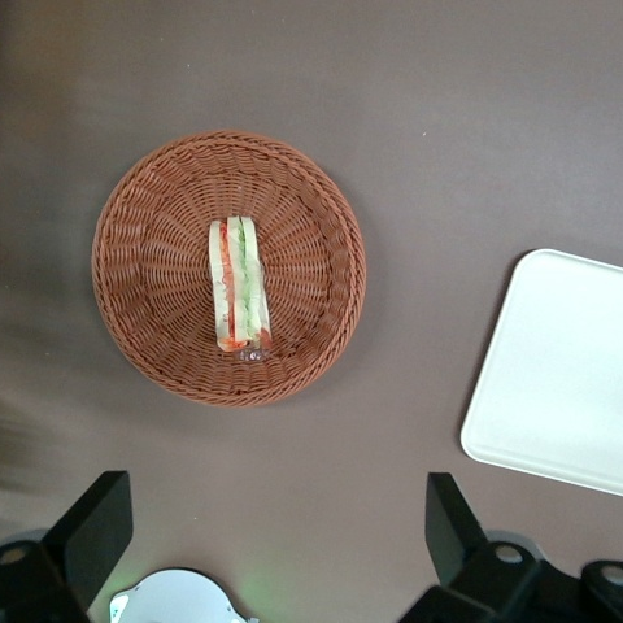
Getting the basket near (203,178) to the tray near (604,390) means moving it which way on screen, right or left?
Right

Is the basket near (203,178) too broad to fit between fingers with a 54 cm opening?
No

The tray near (604,390) doesn't move. Which direction in the frame, up or down, does the basket near (203,178) have to travel to reach it?
Down

